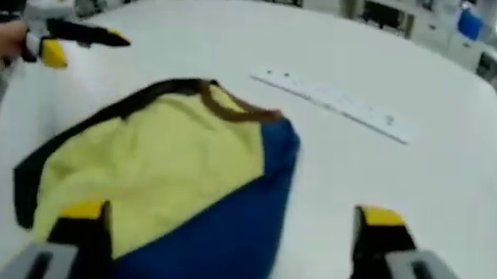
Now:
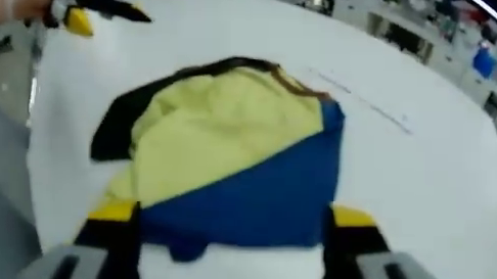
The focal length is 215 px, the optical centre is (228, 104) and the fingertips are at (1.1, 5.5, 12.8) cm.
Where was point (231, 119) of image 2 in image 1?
[146, 171]
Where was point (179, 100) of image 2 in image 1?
[78, 159]
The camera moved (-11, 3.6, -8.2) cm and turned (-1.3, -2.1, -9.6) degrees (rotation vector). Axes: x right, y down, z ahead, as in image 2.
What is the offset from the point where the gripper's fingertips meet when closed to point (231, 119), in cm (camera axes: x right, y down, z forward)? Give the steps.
In image 1: (146, 171)
Lens distortion: too large to triangulate
Estimated depth ≈ 31.0 cm
Right of the camera ≈ 0.5 cm
Down from the camera ≈ 2.0 cm
From the fingertips = (right, down, depth) - fingertips = (0.5, 2.0, 31.0) - (1.1, 5.5, 12.8) = (-0.6, -3.5, 18.2) cm
Is that point where the fingertips would close? no
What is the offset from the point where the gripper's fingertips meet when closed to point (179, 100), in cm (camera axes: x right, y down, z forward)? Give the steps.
In image 1: (78, 159)
Lens distortion: too large to triangulate
Estimated depth ≈ 29.0 cm
Right of the camera = (x - centre x) * depth / focal length = (179 - 228) * 29.0 / 215 = -6.6 cm
Down from the camera = (y - centre y) * depth / focal length = (100 - 104) * 29.0 / 215 = -0.5 cm
From the fingertips = (right, down, depth) - fingertips = (-6.6, -0.5, 29.0) - (1.1, 5.5, 12.8) = (-7.7, -6.0, 16.2) cm
Is that point where the fingertips would close? no
